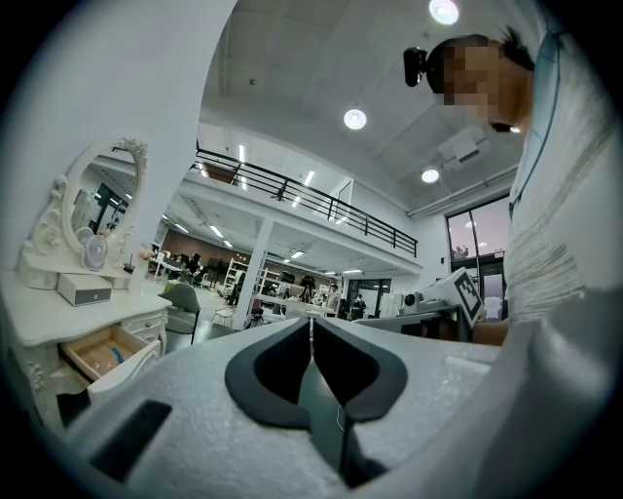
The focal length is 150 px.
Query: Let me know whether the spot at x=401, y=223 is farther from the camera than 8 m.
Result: no
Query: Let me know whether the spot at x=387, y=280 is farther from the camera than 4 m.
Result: yes
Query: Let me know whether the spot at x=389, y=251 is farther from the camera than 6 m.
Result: no
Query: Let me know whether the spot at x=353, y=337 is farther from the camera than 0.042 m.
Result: yes
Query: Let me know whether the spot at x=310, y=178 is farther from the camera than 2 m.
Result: yes
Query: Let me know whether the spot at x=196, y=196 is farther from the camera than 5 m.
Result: no
